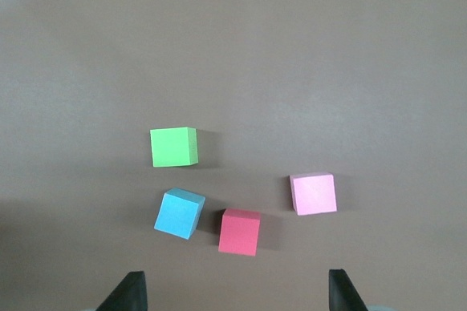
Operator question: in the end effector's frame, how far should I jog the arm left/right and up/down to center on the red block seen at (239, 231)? 0.017 m to the left; 0.089 m down
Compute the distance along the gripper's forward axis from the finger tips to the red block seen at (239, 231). about 0.323 m
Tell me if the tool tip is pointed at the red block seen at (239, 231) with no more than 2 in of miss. no
